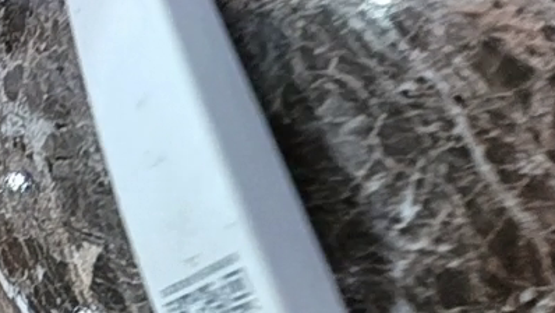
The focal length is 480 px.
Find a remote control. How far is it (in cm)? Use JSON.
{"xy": [187, 186], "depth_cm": 9.3}
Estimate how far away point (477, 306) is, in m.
0.09
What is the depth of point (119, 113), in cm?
10.5
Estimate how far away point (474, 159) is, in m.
0.09
